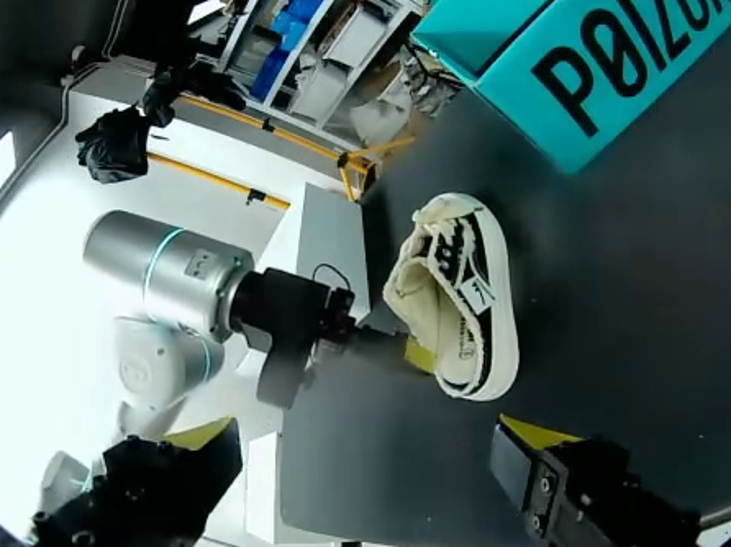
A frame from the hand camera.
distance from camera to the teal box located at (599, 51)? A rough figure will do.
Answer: 18 cm
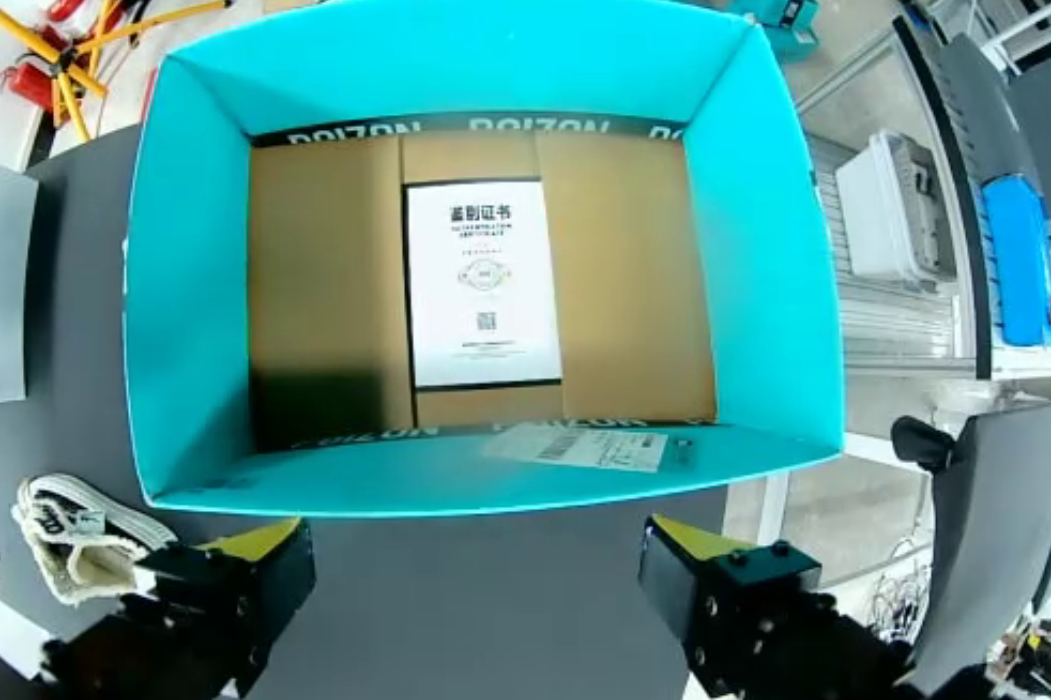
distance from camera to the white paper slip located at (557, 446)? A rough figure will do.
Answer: 27 cm
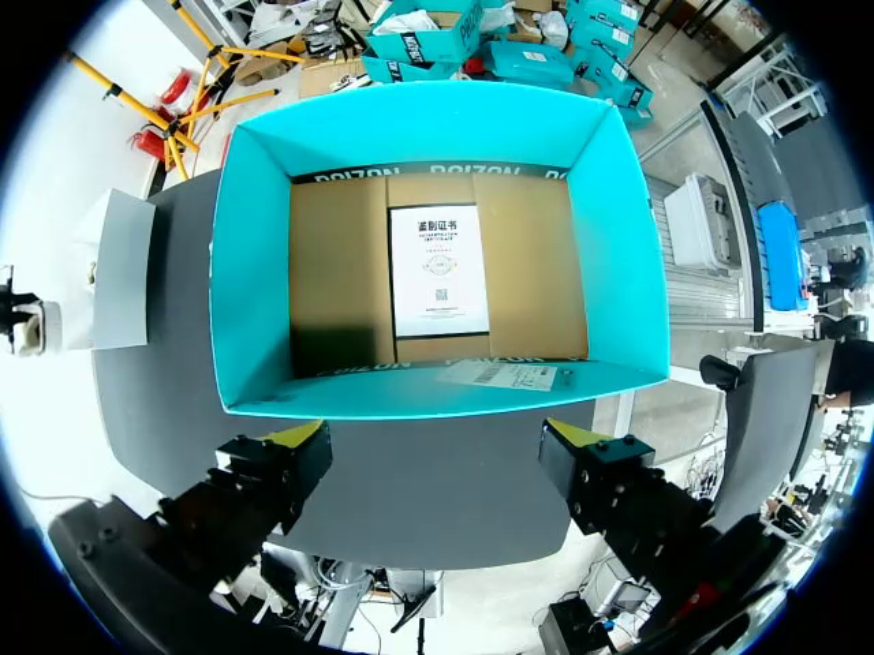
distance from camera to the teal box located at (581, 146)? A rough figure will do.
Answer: 27 cm
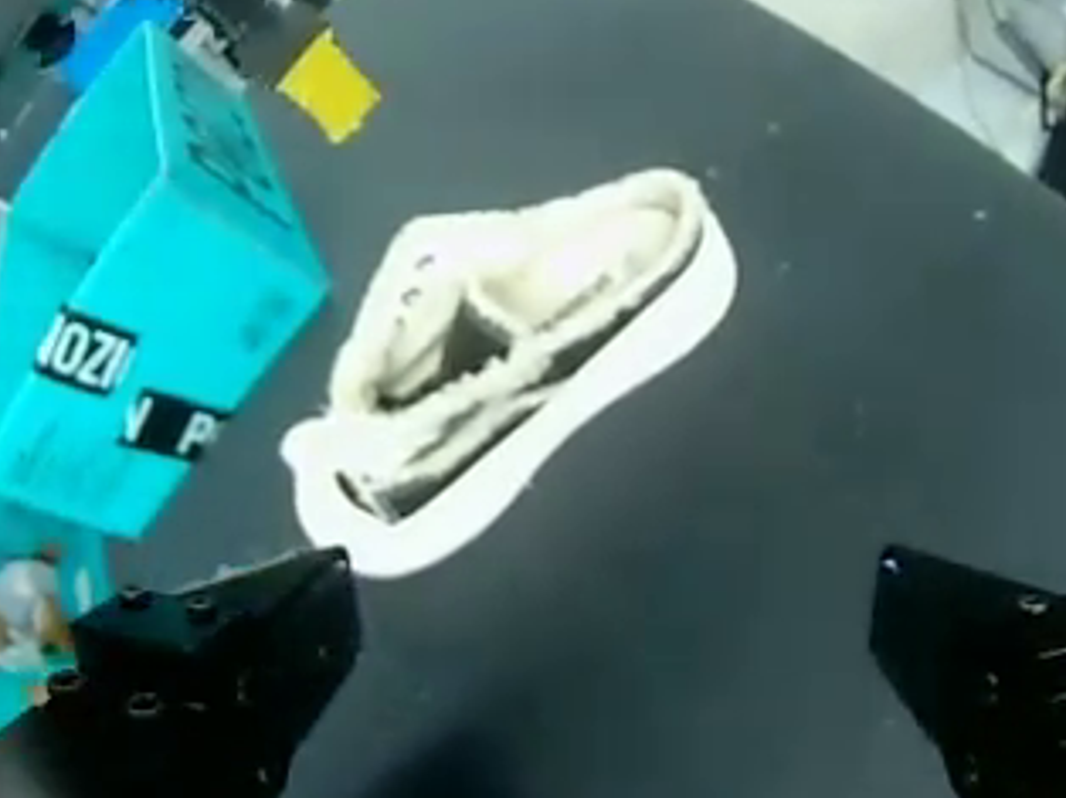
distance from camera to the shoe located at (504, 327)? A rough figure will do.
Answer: 30 cm
